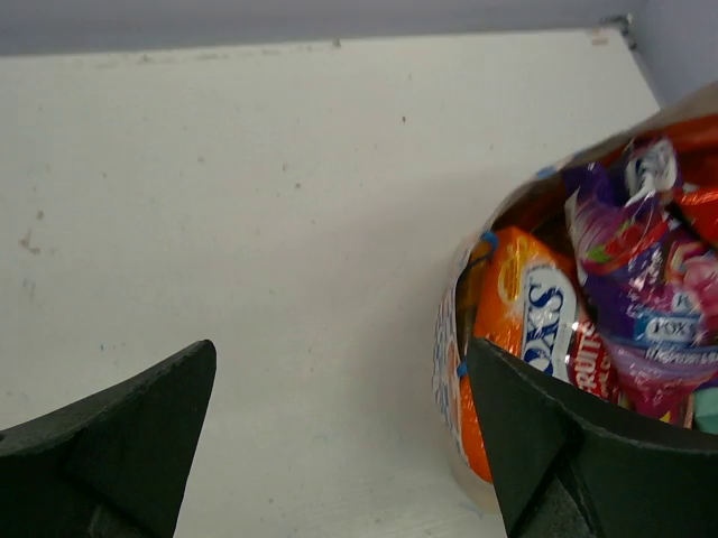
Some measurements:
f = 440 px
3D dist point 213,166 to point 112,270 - 14.9cm
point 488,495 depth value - 39.7cm
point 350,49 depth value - 56.4cm
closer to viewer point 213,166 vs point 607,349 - point 607,349
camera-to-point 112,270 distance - 42.0cm
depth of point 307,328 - 43.1cm
